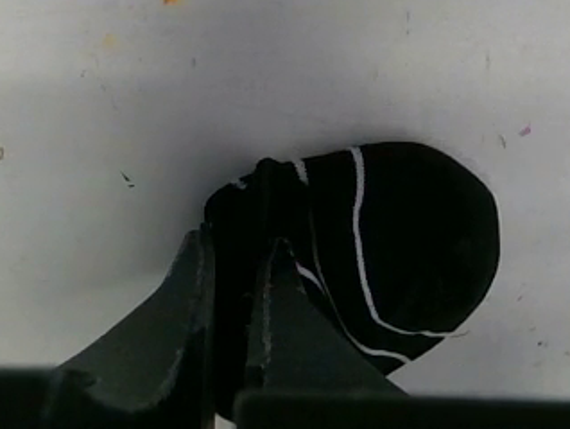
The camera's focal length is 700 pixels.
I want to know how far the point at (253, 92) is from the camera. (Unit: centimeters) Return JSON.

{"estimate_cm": 14.1}

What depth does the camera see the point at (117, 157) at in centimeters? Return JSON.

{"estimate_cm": 13.9}

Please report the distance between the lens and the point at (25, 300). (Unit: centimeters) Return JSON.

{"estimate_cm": 15.0}

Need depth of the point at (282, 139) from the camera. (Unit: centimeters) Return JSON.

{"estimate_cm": 15.1}

